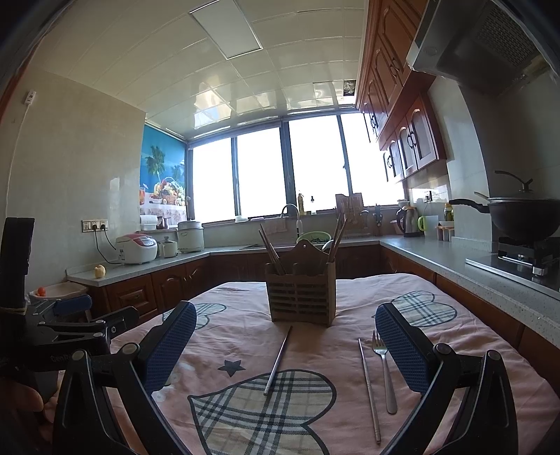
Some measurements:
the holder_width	0.153 m.
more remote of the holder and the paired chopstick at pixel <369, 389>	The holder.
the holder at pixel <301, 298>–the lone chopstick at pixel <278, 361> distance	0.158 m.
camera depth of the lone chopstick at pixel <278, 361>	0.321 m.
